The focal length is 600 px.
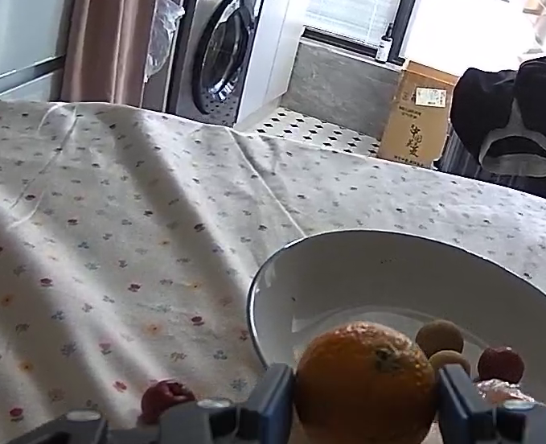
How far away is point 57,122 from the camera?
526 millimetres

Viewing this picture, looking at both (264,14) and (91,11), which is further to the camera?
(264,14)

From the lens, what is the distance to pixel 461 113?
129.3 centimetres

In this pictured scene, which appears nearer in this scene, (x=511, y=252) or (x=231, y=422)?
(x=231, y=422)

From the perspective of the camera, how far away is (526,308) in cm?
35.2

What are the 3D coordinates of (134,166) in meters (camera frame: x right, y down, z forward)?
(-0.113, -0.044, 0.475)

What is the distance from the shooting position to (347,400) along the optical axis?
0.128m

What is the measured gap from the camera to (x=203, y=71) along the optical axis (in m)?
1.890

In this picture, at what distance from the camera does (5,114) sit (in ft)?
1.707

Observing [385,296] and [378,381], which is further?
[385,296]

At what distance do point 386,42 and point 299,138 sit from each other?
675mm

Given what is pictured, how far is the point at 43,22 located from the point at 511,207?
972 mm

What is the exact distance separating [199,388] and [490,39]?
2.662 m

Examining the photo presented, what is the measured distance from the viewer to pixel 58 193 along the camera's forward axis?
0.420m

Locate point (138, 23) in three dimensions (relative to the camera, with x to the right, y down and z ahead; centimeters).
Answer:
(-32.2, -45.6, 131.6)

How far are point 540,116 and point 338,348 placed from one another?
124.2cm

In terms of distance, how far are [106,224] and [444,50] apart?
8.583 feet

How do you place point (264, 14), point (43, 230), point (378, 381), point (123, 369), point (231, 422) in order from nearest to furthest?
point (231, 422) → point (378, 381) → point (123, 369) → point (43, 230) → point (264, 14)

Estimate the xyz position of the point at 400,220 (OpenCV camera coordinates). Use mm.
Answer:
(105, -1, 488)

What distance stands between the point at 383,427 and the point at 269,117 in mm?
2700

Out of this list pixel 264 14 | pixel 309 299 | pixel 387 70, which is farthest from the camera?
pixel 387 70

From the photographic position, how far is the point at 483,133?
1277 mm

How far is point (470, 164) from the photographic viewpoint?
133.9 cm
